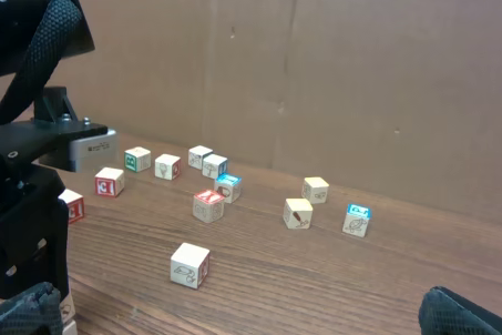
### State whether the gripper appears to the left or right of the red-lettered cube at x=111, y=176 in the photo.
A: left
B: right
B

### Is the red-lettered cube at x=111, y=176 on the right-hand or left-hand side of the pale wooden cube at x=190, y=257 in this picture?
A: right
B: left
B

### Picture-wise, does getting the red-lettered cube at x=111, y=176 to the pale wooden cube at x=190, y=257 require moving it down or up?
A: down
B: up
A

